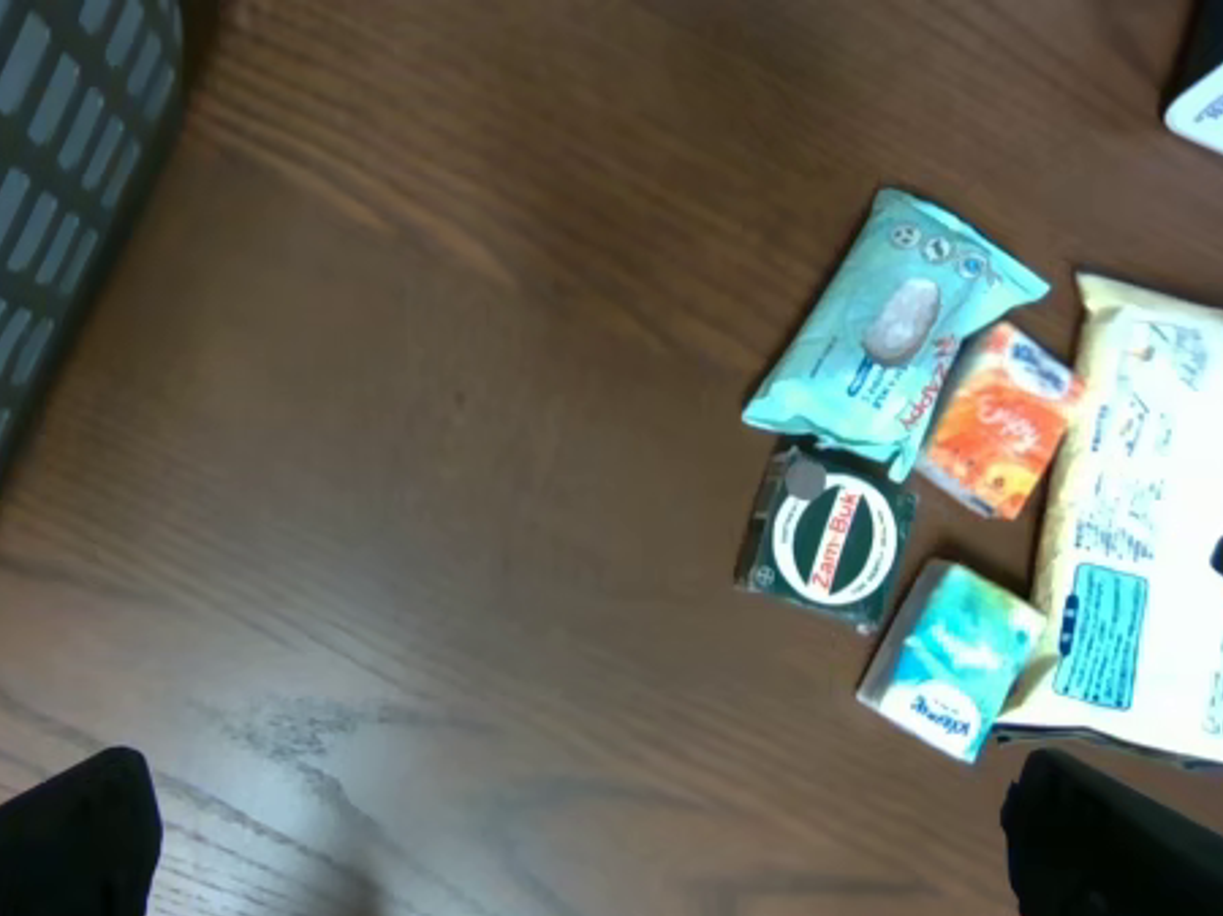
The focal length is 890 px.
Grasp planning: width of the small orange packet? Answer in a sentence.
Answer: That'd be about 5.3 centimeters.
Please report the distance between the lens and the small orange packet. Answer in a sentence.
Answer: I'd estimate 38.1 centimeters.
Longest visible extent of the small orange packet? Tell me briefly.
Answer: Looks like 7.7 centimeters.
